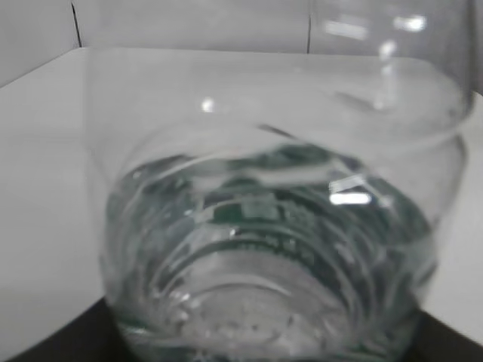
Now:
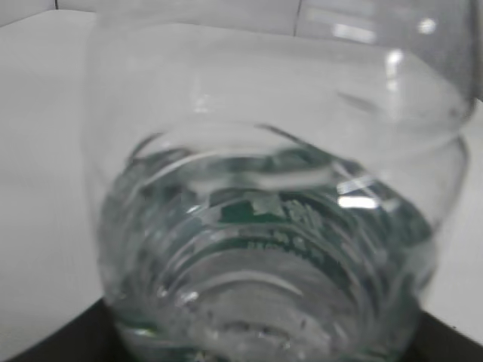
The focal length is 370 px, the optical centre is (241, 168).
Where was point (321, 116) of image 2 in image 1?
[339, 138]
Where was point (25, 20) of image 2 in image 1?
[52, 62]
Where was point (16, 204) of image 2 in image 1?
[62, 251]
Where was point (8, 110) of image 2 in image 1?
[46, 157]
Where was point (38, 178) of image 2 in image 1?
[79, 224]
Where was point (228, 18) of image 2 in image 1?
[242, 41]
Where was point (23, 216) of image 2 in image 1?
[69, 263]
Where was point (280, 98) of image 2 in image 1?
[297, 122]
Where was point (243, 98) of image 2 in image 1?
[261, 125]
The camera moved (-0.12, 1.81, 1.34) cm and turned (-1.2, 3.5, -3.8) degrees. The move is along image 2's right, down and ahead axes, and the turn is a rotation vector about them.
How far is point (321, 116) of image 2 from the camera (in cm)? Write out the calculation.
Same point in image 1: (339, 138)
Lens distortion: small
Without the rotation = (339, 138) rotated by (1.2, -3.5, 3.8) degrees = (317, 136)
Disparity in y = 136 - 116 = 20 px
Pixels from centre = 136 - 168 = -32 px
Depth = (focal length × move down - pixels from centre × move ahead) / disparity = (370 × 1.81 - (-32) × 1.34) / 20 = (669.7 - (-42.88)) / 20 = 712.58 / 20 = 35.6 cm
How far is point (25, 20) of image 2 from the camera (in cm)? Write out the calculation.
Same point in image 1: (52, 62)
Lens distortion: small
Without the rotation = (52, 62) rotated by (1.2, -3.5, 3.8) degrees = (29, 36)
Disparity in y = 36 - 20 = 16 px
Pixels from centre = 36 - 168 = -132 px
Depth = (focal length × move down - pixels from centre × move ahead) / disparity = (370 × 1.81 - (-132) × 1.34) / 16 = (669.7 - (-176.88)) / 16 = 846.58 / 16 = 52.9 cm
